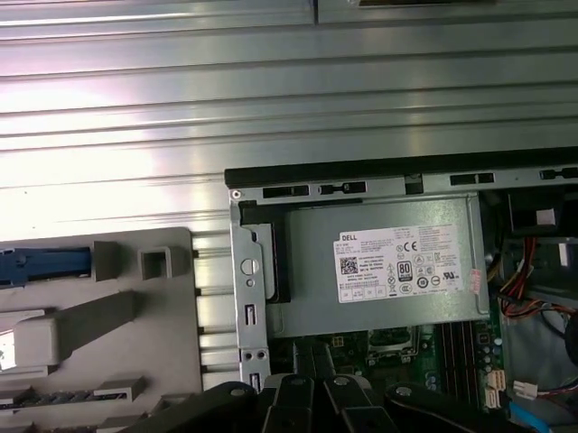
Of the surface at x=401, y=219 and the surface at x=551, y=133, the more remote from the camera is the surface at x=551, y=133.
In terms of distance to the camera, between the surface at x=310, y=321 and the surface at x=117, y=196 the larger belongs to the surface at x=117, y=196.
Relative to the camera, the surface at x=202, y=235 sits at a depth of 373 mm.
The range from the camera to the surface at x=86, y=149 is 374 mm.
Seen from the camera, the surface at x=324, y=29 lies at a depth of 389 mm.
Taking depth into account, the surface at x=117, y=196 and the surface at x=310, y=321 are 264 mm apart.
